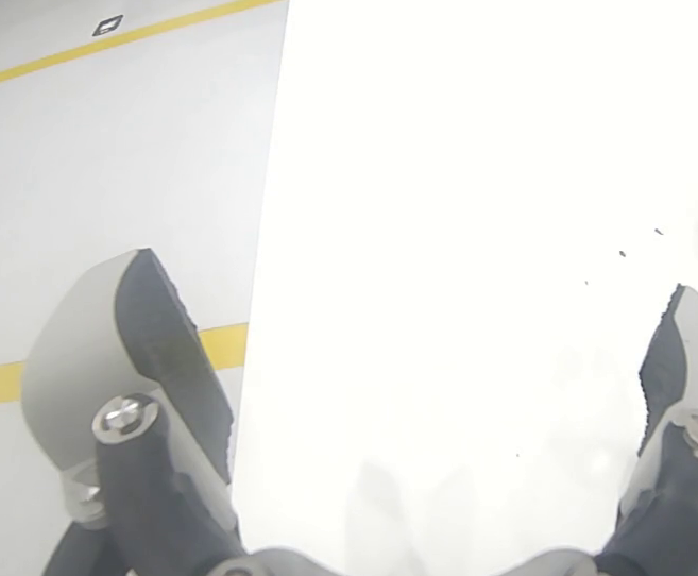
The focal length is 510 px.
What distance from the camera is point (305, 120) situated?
36.9 cm

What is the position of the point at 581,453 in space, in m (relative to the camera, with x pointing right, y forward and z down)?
(0.100, 0.210, 0.072)

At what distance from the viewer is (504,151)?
29.9cm

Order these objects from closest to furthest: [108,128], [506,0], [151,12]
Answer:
[506,0]
[108,128]
[151,12]

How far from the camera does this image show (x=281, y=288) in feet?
0.99

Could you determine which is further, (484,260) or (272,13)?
(272,13)

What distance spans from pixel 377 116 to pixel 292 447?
22.2 centimetres

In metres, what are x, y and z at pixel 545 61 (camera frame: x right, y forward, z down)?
(0.134, 0.329, -0.157)

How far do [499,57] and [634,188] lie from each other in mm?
148

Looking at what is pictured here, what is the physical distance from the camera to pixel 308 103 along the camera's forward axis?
1.238 ft

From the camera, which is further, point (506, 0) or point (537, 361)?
point (506, 0)

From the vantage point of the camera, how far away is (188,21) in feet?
6.68

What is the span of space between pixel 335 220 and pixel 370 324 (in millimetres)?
75

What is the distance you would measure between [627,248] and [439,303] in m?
0.10

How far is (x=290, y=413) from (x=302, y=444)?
1.7cm

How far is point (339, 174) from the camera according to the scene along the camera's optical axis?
33.1cm

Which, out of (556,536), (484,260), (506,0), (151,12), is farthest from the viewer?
(151,12)

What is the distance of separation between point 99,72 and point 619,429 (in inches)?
90.56

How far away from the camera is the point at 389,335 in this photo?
0.27 m

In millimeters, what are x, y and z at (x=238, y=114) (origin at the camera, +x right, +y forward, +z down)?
(-336, 1596, -531)

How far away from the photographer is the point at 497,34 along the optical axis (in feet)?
1.18

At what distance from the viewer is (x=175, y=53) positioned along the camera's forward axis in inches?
75.99

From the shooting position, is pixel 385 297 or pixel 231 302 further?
pixel 231 302
